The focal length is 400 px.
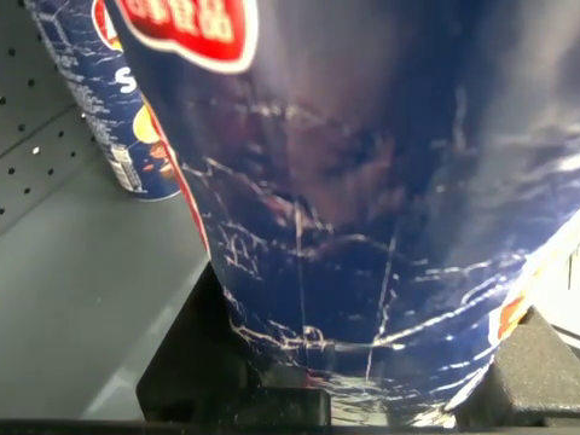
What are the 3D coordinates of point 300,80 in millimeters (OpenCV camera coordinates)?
(1, -13, 38)

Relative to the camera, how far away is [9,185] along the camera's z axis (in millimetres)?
326

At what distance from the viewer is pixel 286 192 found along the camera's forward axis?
0.156 ft

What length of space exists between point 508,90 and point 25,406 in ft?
1.024

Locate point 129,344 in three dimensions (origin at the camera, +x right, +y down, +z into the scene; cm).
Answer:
(-11.0, 8.8, 27.8)

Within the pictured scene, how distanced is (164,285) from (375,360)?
0.875ft

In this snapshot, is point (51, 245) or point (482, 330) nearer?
point (482, 330)

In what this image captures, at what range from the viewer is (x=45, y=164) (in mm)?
348

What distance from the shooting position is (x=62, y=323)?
28.7 centimetres

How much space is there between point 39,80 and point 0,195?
0.311ft

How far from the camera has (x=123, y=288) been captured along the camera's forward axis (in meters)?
0.304

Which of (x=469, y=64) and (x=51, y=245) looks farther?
(x=51, y=245)

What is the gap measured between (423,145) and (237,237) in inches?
1.13

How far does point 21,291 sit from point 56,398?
0.091 metres

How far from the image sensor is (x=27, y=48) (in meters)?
0.304

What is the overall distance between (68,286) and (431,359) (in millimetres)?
308

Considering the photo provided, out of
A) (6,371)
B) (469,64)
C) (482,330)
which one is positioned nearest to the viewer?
(469,64)

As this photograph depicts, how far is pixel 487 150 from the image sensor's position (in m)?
0.038

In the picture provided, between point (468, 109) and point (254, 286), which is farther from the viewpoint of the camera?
point (254, 286)

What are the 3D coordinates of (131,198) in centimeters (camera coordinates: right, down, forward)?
(-14.1, -1.6, 36.0)

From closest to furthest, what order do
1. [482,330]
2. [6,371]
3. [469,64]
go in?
[469,64] < [482,330] < [6,371]

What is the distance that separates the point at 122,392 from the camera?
0.845 feet

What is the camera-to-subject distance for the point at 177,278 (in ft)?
1.019
